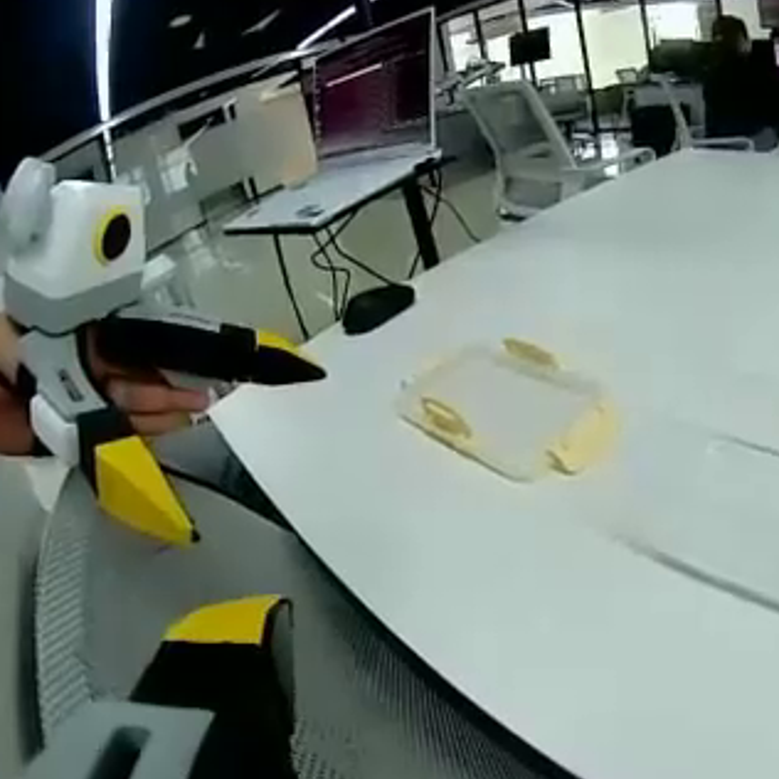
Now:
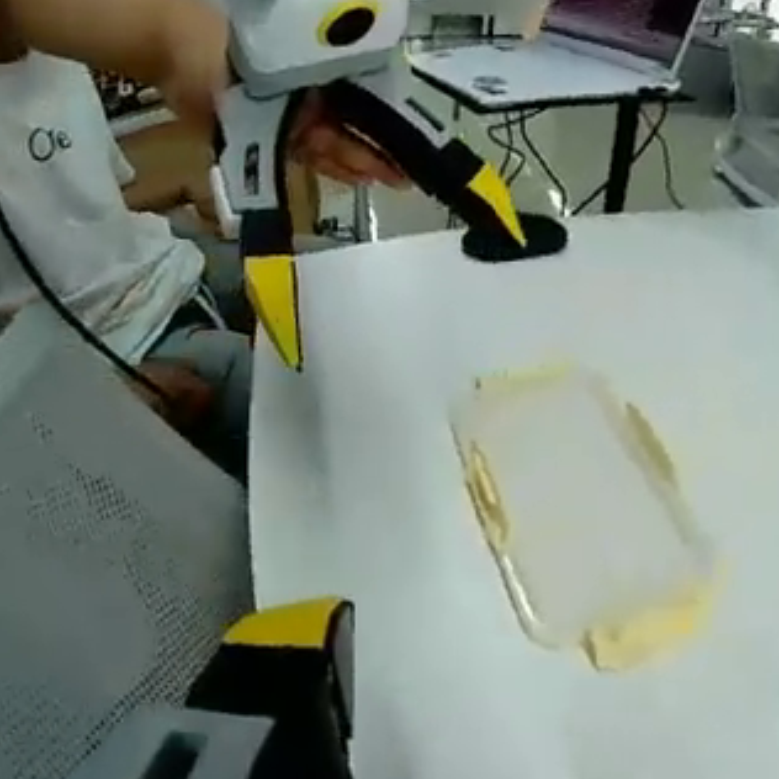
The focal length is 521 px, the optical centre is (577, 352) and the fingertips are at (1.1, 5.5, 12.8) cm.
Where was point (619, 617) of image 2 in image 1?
[562, 442]
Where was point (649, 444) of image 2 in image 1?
[529, 353]
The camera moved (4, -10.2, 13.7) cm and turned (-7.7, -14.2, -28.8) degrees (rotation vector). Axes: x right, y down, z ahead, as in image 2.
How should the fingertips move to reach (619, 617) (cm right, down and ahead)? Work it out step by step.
Match in image 1: (562, 442)
Lens distortion: too large to triangulate
Estimated depth ≈ 23.1 cm
Right of the camera ≈ 2.1 cm
Down from the camera ≈ 13.0 cm
Offset = (right, down, depth) − fingertips = (2.1, 13.0, 23.1) − (1.1, 5.5, 12.8) = (1.0, 7.5, 10.3) cm
Between the fingers? no
